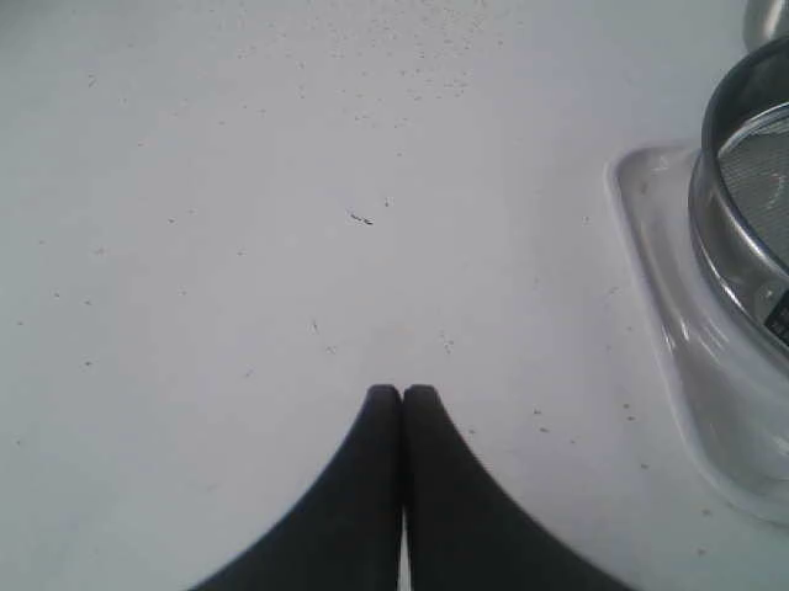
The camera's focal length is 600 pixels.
Query: The sieve seen at (746, 249) — how far ahead of the fingertips along the approach axis? [centimetres]
Result: It's 10.1 centimetres.
Query: Please say if the sieve seen at (746, 249) is on the left or right of the tool.
Result: Confirmed: right.
